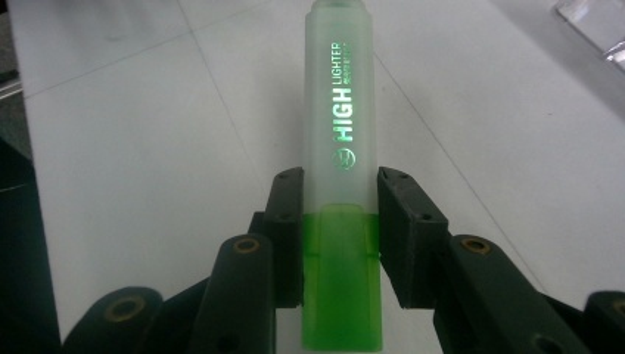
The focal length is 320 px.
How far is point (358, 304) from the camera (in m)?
0.078
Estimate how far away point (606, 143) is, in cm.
15.9
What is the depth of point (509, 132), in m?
0.165
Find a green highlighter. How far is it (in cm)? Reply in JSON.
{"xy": [341, 328], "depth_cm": 7.7}
